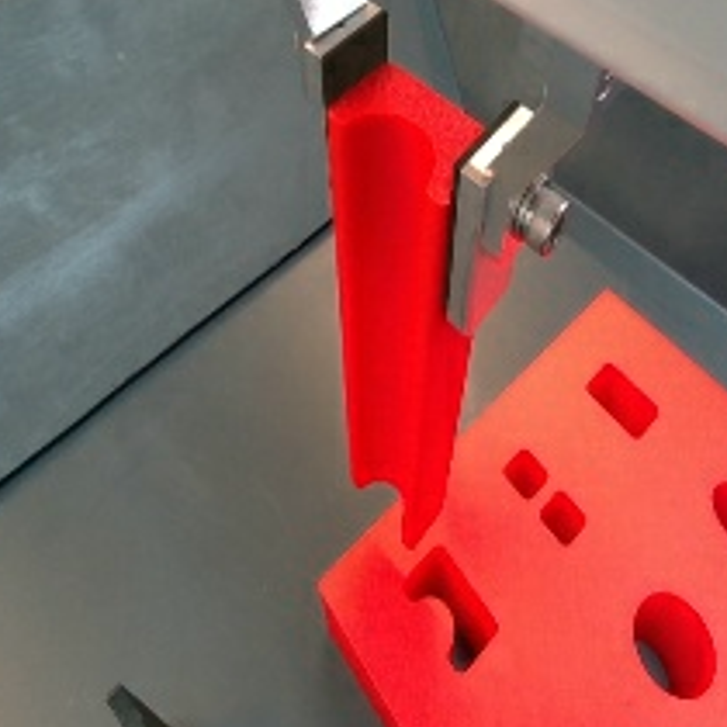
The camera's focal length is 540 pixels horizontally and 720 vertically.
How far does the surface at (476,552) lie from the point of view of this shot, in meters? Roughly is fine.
0.26 m
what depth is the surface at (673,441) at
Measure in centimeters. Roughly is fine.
28 cm
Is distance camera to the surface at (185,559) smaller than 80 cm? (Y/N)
Y
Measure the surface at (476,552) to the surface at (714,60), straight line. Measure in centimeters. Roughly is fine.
22 cm
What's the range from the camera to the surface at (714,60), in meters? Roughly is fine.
0.06 m
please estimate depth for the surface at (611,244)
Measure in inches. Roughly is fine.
17 in
